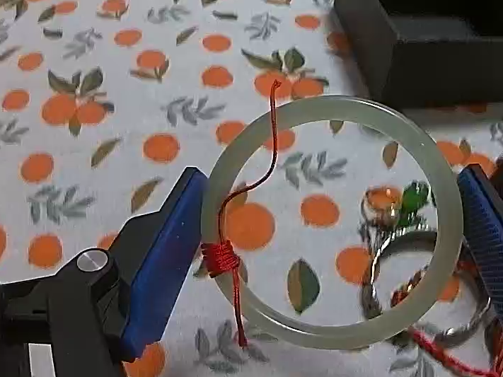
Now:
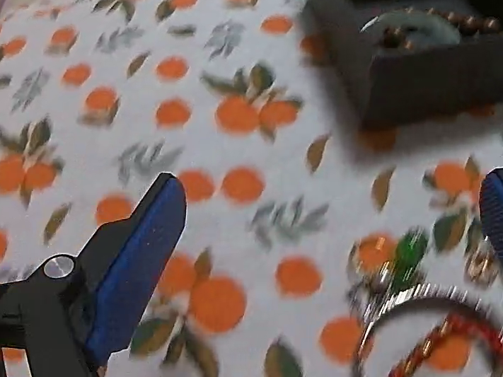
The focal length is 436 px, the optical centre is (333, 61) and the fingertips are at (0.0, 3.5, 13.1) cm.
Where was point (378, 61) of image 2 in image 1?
[400, 44]
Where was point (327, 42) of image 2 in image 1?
[349, 39]
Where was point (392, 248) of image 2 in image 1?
[399, 195]
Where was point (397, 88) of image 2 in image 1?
[409, 74]
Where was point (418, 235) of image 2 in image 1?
[420, 188]
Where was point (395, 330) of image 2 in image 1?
[399, 260]
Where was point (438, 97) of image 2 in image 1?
[442, 87]
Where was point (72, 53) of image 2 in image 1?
[123, 19]
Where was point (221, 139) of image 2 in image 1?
[259, 101]
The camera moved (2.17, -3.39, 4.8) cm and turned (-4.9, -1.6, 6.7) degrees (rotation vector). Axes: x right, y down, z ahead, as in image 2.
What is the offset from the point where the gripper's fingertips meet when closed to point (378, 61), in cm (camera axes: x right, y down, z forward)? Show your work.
In image 1: (400, 44)
Lens distortion: small
Without the rotation = (400, 44) rotated by (4.9, 1.6, -6.7) degrees = (408, -2)
Parallax in y = -2 - 61 = -63 px
Pixels from centre = -2 - 61 = -63 px
Depth = (focal length * move down - pixels from centre * move ahead) / parallax = (436 * (-3.39) - (-63) * 4.8) / (-63) = (-1478.04 - (-302.4)) / (-63) = -1175.64 / (-63) = 18.7 cm
Right of the camera = (x - centre x) * depth / focal length = (378 - 333) * 18.7 / 436 = 1.9 cm
Down from the camera = (y - centre y) * depth / focal length = (61 - 61) * 18.7 / 436 = 0.0 cm
Offset = (right, down, depth) - fingertips = (1.9, 0.0, 18.7) - (0.0, 3.5, 13.1) = (1.9, -3.5, 5.6) cm
Would closing now pinch that exact spot? no
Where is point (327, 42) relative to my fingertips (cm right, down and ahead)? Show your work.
In image 1: (349, 39)
Lens distortion: small
Without the rotation = (349, 39) rotated by (4.9, 1.6, -6.7) degrees = (356, -1)
Parallax in y = -1 - 42 = -43 px
Pixels from centre = -1 - 61 = -62 px
Depth = (focal length * move down - pixels from centre * move ahead) / parallax = (436 * (-3.39) - (-62) * 4.8) / (-43) = (-1478.04 - (-297.6)) / (-43) = -1180.44 / (-43) = 27.5 cm
Right of the camera = (x - centre x) * depth / focal length = (327 - 333) * 27.5 / 436 = -0.4 cm
Down from the camera = (y - centre y) * depth / focal length = (42 - 61) * 27.5 / 436 = -1.2 cm
Offset = (right, down, depth) - fingertips = (-0.4, -1.2, 27.5) - (0.0, 3.5, 13.1) = (-0.4, -4.7, 14.4) cm
Would closing now pinch that exact spot? no
